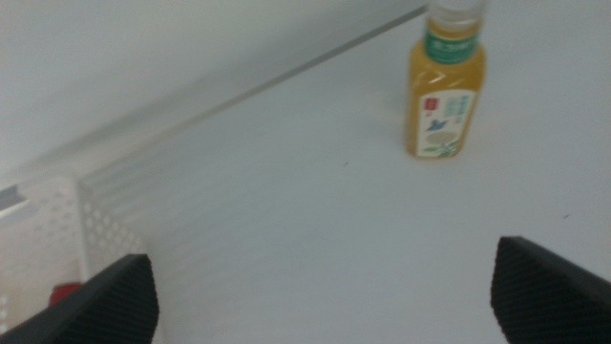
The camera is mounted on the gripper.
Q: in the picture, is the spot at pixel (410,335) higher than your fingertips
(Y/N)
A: N.
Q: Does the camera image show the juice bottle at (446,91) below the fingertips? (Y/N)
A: N.
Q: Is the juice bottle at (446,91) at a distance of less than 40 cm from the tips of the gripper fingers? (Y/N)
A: Y.
